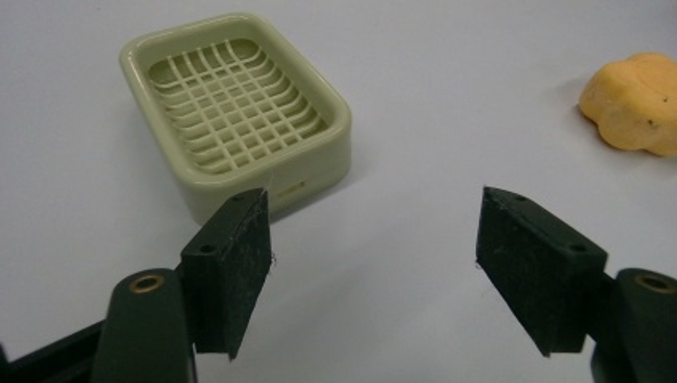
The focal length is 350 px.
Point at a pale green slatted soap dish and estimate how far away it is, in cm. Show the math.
Location: (248, 115)
Opposite edges: (159, 148), (316, 72)
Size in the image = √((316 − 159)² + (148 − 72)²) = 174 px
Physical size ≈ 8.3 cm
Distance = focal length × physical size ÷ size in the image = 350 × 8.3 ÷ 174 = 16.7 cm
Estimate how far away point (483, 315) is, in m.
0.142
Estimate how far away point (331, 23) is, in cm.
26.7
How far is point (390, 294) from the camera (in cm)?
14.5
